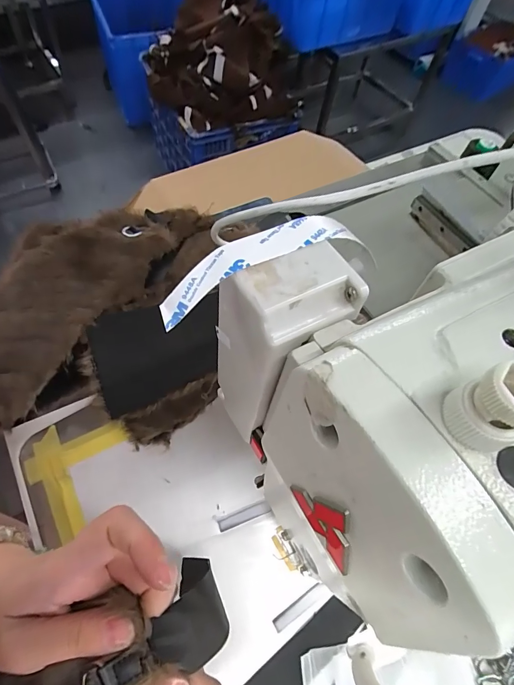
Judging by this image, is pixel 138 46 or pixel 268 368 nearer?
pixel 268 368

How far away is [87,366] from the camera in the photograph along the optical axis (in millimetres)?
344

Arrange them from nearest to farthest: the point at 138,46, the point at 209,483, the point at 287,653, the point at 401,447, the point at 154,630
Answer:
the point at 401,447
the point at 154,630
the point at 287,653
the point at 209,483
the point at 138,46

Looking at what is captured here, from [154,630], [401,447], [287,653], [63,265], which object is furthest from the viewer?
[63,265]

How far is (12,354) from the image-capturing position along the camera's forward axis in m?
0.342

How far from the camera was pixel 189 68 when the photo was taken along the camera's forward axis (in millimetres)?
1514

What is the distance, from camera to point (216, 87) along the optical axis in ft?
4.915

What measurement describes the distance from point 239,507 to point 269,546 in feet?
0.137

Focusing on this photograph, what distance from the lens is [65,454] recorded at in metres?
0.335

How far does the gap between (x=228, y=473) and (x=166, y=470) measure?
2.35 inches

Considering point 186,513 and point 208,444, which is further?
point 208,444

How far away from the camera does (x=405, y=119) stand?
2214mm

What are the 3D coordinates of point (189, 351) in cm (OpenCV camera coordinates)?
(-7.0, 1.2, 37.6)

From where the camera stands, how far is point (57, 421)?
0.352 m

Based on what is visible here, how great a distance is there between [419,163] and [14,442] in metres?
0.766

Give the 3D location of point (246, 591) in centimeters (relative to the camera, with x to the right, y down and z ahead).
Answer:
(-0.9, 21.2, 29.2)

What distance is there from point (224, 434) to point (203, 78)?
1.535 m

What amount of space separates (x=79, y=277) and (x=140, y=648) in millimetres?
332

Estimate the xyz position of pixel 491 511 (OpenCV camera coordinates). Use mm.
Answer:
(61, 45, 98)

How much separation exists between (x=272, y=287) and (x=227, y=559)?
0.868 ft

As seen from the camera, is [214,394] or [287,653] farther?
[214,394]

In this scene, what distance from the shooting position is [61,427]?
0.349 m

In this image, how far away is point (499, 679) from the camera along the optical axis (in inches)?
10.89
